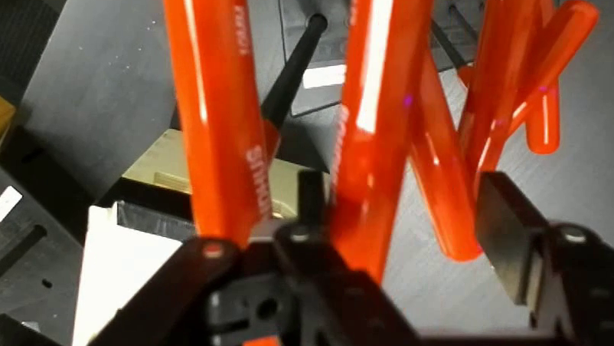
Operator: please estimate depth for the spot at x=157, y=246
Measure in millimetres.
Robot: The spot at x=157, y=246 sits about 365 millimetres away.
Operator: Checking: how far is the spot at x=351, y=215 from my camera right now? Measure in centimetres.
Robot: That's 15.0 centimetres.
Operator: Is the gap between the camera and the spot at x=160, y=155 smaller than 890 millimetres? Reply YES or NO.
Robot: YES
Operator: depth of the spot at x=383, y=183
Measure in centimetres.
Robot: Approximately 14.5 centimetres.
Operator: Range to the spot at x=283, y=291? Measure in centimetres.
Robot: Looks like 11.9 centimetres.
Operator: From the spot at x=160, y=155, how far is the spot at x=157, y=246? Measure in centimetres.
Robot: Roughly 8.7 centimetres in a straight line.
